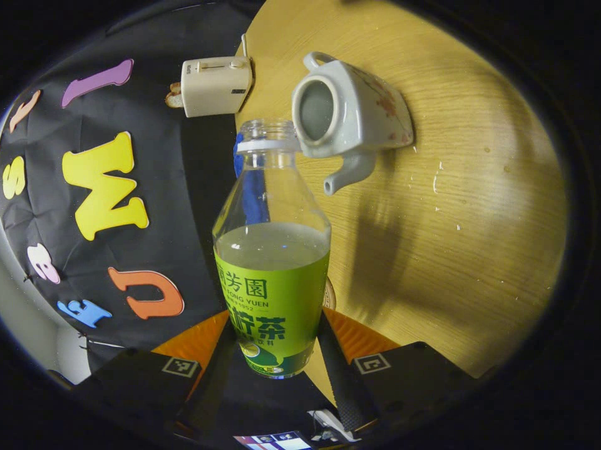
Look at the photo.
Next, the distance between the surface at column 377, row 290 and the surface at column 400, row 244.
(A) 233 millimeters (B) 29 millimeters (C) 116 millimeters (D) 58 millimeters
D
How far is it from the surface at column 413, row 197 over to the surface at column 255, row 128?
(A) 106 millimeters (B) 50 millimeters
A
Give me the depth of the surface at column 285, row 132.
(A) 46 millimeters (B) 24 millimeters (C) 174 millimeters (D) 90 millimeters
D
Identify whichever of the surface at column 413, row 197 and the surface at column 245, row 148 lies farther from the camera.
(A) the surface at column 245, row 148 (B) the surface at column 413, row 197
B
the surface at column 329, row 322 further than 50 millimeters from cam
(A) Yes (B) No
A
Is the surface at column 400, row 244 or the surface at column 255, row 128 the nearer one?
(A) the surface at column 400, row 244 (B) the surface at column 255, row 128
B
Measure how far the surface at column 245, row 148 and the surface at column 329, row 322 are from each other.
(A) 73 millimeters (B) 128 millimeters (C) 227 millimeters
B
